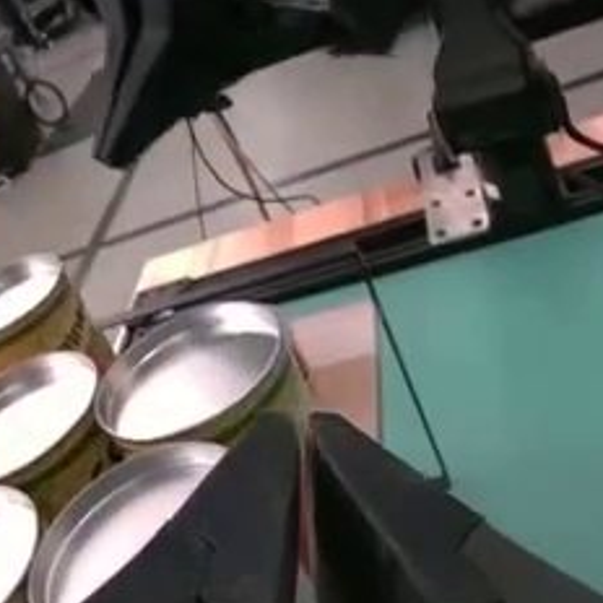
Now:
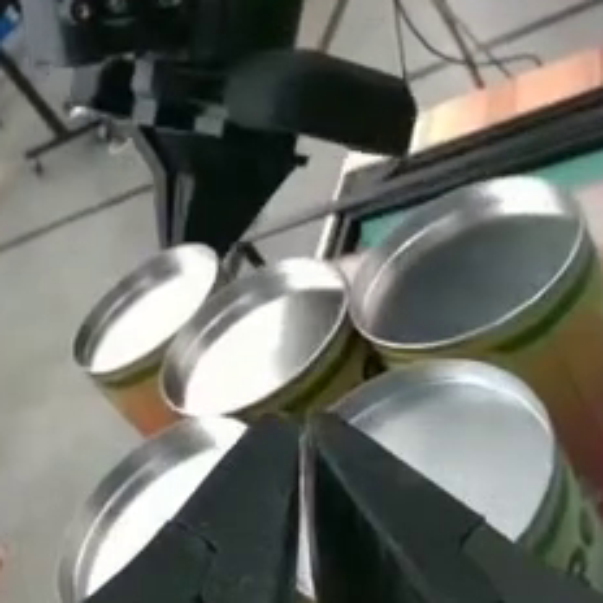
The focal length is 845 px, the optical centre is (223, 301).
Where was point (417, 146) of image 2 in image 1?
[203, 270]
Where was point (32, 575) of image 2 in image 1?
out of view
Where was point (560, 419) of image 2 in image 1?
hidden
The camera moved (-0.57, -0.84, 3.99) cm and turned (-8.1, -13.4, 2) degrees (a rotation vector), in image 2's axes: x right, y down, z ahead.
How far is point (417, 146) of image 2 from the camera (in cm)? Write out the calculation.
Same point in image 1: (203, 270)
Lens distortion: small
Without the rotation = (203, 270) rotated by (8.1, 13.4, -2) degrees = (402, 144)
Parallax in x = 402 - 417 = -15 px
Pixels from centre = 402 - 223 = 179 px
Depth = (focal length * move right - pixels from centre * move ahead) / parallax = (845 * (-0.57) - 179 * 3.99) / (-15) = (-481.65 - 714.21) / (-15) = -1195.86 / (-15) = 79.7 cm
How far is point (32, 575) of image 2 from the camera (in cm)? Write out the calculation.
Same point in image 1: out of view, so can't triangulate
Depth by eye ~ 208.7 cm
